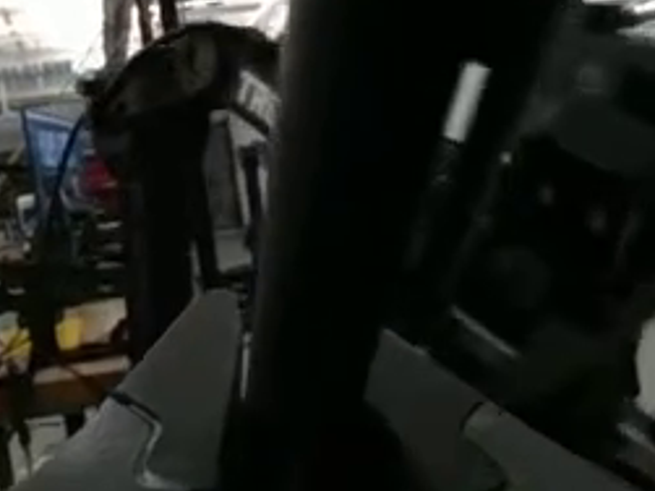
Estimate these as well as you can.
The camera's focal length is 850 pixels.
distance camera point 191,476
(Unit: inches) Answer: roughly 2.4 in
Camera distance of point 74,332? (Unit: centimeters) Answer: roughly 182.5 cm
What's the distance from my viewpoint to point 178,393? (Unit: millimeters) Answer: roughly 75 mm
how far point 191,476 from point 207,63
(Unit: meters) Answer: roughly 0.513 m
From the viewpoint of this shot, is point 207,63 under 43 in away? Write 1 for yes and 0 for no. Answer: 1
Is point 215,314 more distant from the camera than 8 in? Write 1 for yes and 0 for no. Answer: 0
